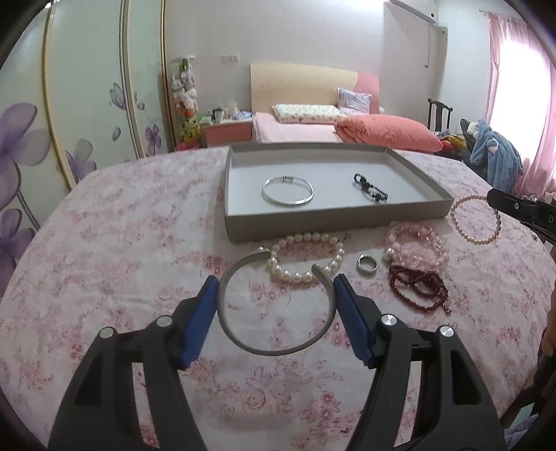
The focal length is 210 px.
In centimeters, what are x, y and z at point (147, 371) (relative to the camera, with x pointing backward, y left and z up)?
(-4.6, 4.1, -4.5)

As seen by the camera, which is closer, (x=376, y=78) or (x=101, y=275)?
(x=101, y=275)

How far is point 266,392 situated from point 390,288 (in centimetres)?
14.0

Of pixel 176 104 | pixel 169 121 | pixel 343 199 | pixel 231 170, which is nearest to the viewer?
pixel 343 199

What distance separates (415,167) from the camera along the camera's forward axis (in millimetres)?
321

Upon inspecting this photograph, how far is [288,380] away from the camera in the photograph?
4.62 inches

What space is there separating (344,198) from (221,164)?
226 millimetres

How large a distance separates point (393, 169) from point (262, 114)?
1.912 meters

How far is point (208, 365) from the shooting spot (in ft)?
0.404

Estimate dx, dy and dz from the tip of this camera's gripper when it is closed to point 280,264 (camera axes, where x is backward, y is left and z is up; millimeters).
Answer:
(-69, -4, -1)

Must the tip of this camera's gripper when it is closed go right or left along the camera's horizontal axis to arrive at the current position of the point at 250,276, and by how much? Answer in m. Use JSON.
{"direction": "left", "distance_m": 0.023}

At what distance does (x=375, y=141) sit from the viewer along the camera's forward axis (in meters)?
1.129

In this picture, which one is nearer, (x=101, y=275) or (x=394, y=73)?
(x=101, y=275)

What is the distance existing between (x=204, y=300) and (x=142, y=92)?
184.6cm

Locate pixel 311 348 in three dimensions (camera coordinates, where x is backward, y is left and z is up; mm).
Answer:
(-136, -25, -89)

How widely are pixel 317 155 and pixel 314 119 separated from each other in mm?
1586

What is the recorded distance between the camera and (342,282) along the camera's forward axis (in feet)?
0.344

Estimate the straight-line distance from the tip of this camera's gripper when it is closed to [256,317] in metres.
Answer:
0.047

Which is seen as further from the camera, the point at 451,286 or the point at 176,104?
the point at 176,104

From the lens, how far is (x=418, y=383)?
0.334 feet

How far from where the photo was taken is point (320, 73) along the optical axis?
178.7cm

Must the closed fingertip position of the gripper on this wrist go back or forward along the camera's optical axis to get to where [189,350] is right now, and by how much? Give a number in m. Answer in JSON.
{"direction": "back", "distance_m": 0.066}

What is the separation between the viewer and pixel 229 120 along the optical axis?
1.787 meters

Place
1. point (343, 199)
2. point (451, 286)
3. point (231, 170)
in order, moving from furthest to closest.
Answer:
point (231, 170)
point (343, 199)
point (451, 286)

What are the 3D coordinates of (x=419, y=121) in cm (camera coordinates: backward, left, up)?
(-229.0, -205.2, 150.5)

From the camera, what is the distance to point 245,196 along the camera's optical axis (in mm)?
282

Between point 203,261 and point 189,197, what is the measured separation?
0.125 metres
